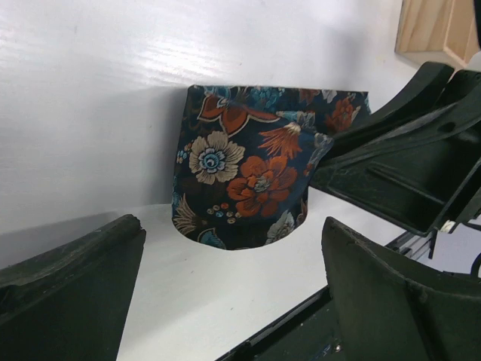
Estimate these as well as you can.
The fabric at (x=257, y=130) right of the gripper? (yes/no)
Yes.
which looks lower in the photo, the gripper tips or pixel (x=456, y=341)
Pixel (x=456, y=341).
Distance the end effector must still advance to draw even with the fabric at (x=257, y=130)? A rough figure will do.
Approx. 2 centimeters.
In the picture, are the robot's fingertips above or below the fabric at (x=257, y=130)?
Below.
